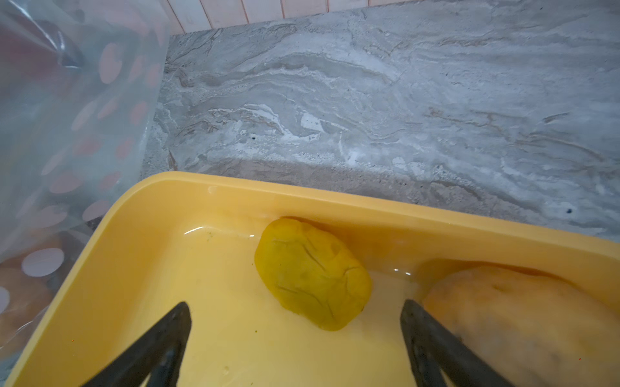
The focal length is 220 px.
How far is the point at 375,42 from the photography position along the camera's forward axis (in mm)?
303

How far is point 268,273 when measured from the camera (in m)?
0.16

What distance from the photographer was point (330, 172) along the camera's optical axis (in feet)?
0.76

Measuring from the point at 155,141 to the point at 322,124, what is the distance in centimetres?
24.3

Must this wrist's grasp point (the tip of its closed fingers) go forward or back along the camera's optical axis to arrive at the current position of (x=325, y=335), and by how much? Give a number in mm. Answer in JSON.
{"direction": "forward", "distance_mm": 75}

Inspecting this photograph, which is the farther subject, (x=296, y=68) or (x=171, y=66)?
(x=171, y=66)

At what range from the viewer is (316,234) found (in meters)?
0.16

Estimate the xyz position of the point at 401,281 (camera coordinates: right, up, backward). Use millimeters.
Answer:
(84, -68, -174)

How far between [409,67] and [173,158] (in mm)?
325

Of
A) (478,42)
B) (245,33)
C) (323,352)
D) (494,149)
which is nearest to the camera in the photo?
(323,352)

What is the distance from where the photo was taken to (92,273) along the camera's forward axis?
0.565 feet

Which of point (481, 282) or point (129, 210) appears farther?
point (129, 210)

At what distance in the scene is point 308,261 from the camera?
5.78 inches

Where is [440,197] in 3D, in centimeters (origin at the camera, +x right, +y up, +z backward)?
(13.1, -0.6, -19.7)

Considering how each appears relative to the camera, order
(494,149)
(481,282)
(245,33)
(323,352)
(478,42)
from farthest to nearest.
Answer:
(245,33) > (478,42) > (494,149) > (323,352) > (481,282)

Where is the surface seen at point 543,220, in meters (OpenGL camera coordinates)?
(0.198, -0.022, -0.174)

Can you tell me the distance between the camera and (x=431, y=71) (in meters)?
0.26

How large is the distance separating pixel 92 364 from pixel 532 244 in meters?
0.32

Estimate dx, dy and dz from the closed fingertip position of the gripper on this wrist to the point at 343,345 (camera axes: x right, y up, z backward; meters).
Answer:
(0.035, -0.059, -0.069)

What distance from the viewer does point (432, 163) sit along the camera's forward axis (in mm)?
212

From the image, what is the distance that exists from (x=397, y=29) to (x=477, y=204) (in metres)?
0.25

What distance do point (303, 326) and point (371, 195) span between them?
0.12 m

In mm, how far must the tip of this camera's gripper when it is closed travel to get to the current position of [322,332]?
95

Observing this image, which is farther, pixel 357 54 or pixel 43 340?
pixel 357 54

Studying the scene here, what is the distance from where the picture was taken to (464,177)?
200 millimetres

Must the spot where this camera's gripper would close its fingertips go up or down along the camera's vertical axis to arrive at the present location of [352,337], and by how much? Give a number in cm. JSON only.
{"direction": "down", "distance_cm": 5.4}

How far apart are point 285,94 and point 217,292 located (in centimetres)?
24.0
